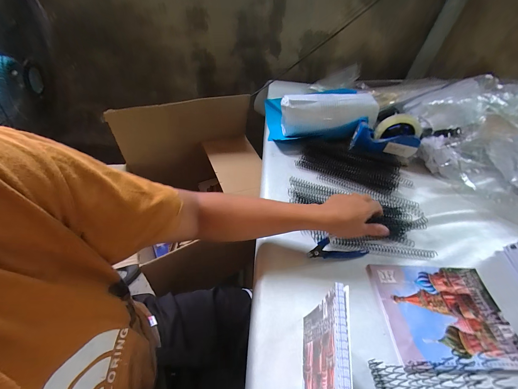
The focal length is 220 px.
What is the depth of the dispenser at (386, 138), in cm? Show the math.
Edges: (353, 134), (420, 142)
Actual span ≈ 17.9 cm
Span in the image = √((420 - 353)² + (142 - 134)²) = 67 px
Distance from the camera = focal length × actual span / span in the image = 220 × 17.9 / 67 = 58.8 cm
